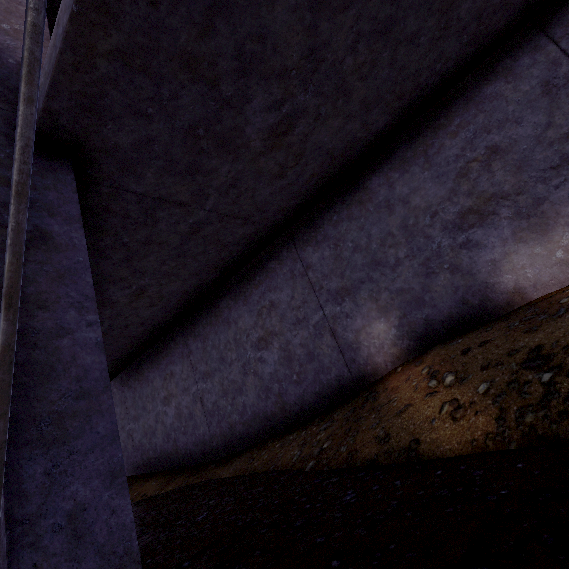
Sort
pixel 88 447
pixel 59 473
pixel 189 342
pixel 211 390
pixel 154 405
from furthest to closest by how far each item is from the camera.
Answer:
pixel 154 405
pixel 189 342
pixel 211 390
pixel 88 447
pixel 59 473

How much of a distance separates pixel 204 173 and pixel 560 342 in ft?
12.2

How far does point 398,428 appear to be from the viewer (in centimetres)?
285

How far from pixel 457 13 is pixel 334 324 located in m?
3.96

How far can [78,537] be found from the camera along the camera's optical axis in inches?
68.7

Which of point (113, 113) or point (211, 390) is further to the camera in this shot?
point (211, 390)

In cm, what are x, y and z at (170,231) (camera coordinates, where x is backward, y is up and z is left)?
(-463, 77, 167)

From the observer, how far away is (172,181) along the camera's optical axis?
3788 mm

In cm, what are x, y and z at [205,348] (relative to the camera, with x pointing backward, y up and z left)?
(-736, -149, 184)

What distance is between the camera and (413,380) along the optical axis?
3466 mm

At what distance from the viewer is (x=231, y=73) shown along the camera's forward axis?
2.90 metres

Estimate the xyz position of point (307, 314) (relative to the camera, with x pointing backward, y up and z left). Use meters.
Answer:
(-5.52, -0.52, -0.39)

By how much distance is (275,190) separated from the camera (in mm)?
4685

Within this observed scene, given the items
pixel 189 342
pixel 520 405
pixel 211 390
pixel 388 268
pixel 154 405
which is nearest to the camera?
pixel 520 405

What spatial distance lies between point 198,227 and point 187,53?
97.2 inches

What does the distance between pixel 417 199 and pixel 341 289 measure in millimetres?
1685

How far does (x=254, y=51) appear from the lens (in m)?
2.81

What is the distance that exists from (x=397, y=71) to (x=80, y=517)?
4762mm

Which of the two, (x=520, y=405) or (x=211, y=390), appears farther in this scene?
(x=211, y=390)

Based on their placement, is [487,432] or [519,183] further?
[519,183]

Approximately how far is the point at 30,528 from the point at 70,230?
2029mm

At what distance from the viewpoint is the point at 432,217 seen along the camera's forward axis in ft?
14.0

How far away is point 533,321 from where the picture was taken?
9.14 feet
